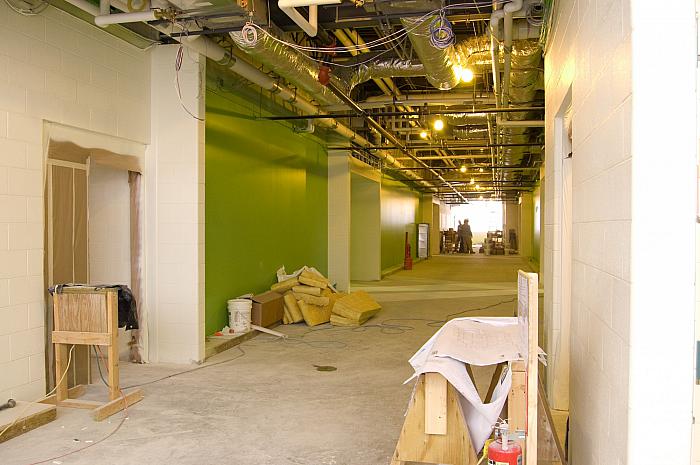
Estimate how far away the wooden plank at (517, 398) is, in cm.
259.4
